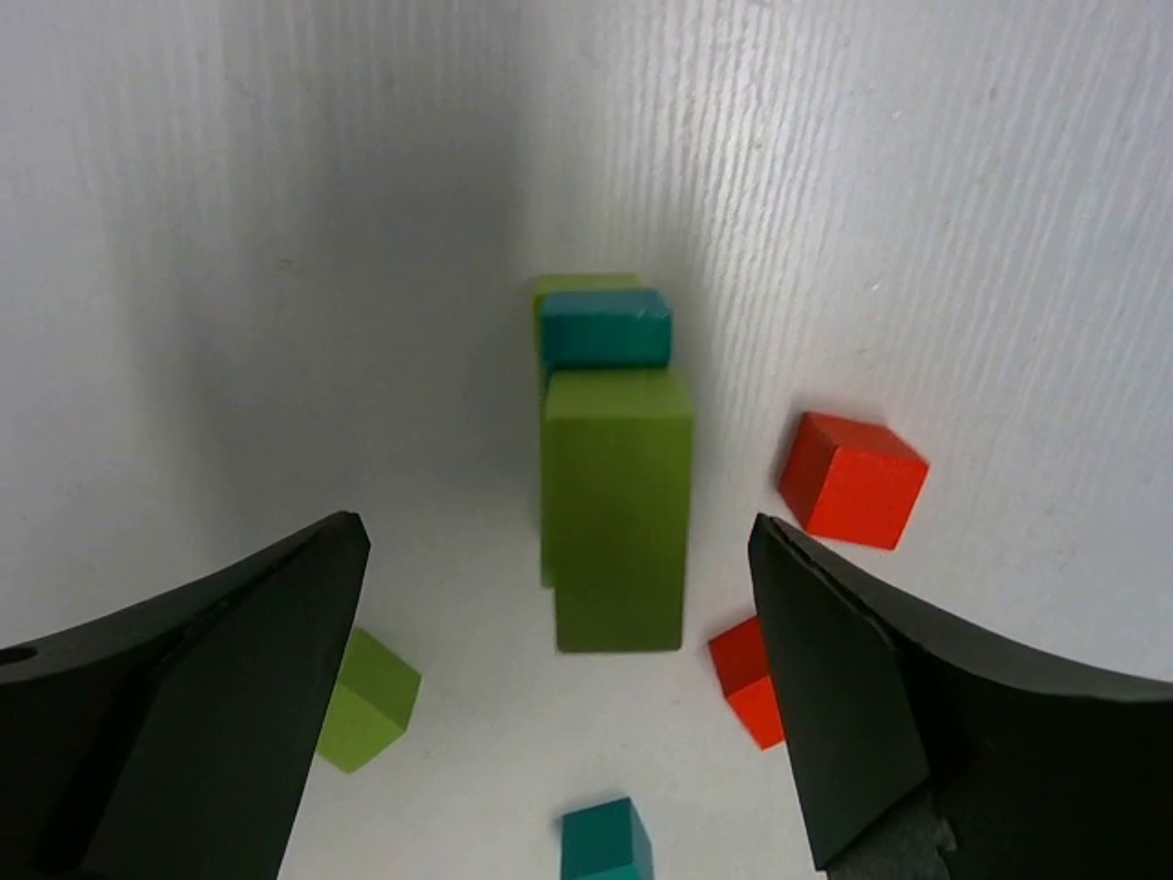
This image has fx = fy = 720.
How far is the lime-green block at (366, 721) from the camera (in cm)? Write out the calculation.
Physical size ≈ 3.5 cm
Endpoints: (351, 772), (388, 651)
Apparent size = √((388 − 351)² + (772 − 651)²) = 127 px
Distance from the camera = focal length × physical size / apparent size = 720 × 3.5 / 127 = 19.8 cm
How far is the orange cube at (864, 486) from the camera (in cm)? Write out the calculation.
Physical size ≈ 3.3 cm
Endpoints: (788, 459), (912, 504)
Apparent size = √((912 − 788)² + (504 − 459)²) = 132 px
Distance from the camera = focal length × physical size / apparent size = 720 × 3.3 / 132 = 18.0 cm
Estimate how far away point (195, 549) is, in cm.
20.5
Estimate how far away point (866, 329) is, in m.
0.183
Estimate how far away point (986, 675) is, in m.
0.070
